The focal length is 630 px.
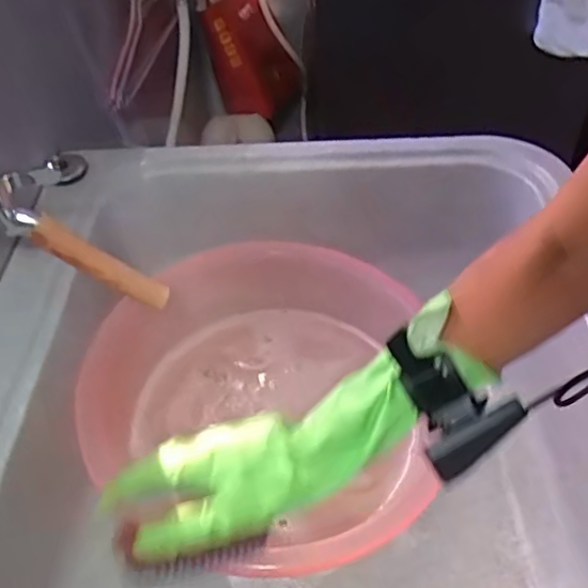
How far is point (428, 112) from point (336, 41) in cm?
42.3

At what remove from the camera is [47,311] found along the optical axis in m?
0.570

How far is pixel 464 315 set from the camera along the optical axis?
38.5 centimetres

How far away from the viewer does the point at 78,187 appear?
684 mm

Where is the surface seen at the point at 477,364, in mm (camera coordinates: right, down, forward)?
(114, 44, 398)

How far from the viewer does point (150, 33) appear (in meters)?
1.042

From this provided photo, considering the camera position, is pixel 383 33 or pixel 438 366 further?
pixel 383 33

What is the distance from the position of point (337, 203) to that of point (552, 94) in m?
1.239

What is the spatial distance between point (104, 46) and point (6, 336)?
2.520 feet

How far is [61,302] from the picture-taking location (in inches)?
22.61

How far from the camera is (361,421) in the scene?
15.71 inches

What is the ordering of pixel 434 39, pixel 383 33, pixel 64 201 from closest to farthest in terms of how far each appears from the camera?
pixel 64 201, pixel 383 33, pixel 434 39

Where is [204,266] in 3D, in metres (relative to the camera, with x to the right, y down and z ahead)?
(-0.102, -0.031, 0.726)

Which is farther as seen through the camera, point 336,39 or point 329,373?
point 336,39

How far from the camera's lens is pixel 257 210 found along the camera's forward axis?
71.2 centimetres

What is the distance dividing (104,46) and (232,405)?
2.590 ft

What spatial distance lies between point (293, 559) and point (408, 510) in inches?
3.89

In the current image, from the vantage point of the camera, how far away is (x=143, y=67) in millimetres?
1064

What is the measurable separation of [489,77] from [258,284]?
115.5 centimetres

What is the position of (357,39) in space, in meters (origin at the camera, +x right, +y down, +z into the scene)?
(0.134, -0.538, 1.341)

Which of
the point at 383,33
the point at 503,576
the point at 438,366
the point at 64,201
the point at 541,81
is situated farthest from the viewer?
the point at 541,81

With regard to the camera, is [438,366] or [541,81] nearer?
[438,366]

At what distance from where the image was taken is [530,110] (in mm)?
1712
